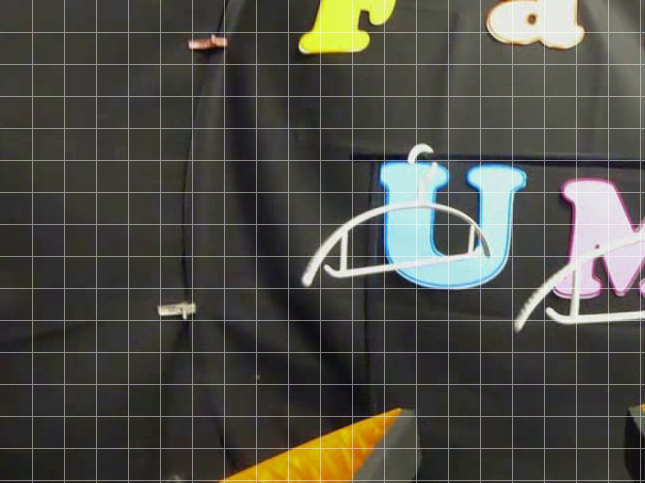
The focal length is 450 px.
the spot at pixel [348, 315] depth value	106.0 cm
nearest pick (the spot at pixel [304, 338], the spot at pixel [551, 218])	the spot at pixel [551, 218]
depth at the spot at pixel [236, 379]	115.9 cm
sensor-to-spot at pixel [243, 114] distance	107.2 cm
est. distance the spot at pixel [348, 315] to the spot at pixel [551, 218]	54.7 cm
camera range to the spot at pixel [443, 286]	96.8 cm
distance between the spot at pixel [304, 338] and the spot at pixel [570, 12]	114.0 cm
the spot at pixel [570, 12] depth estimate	79.3 cm
